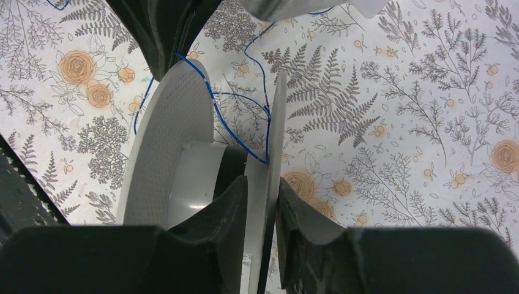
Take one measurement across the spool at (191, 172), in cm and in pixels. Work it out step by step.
Actual size ≈ 7.1 cm
Opposite edges: (126, 164), (278, 184)
Size in pixels = sqrt((278 - 126)^2 + (184 - 164)^2) = 153 px
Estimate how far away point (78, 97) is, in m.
0.30
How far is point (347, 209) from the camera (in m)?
0.32
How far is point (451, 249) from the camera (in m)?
0.03
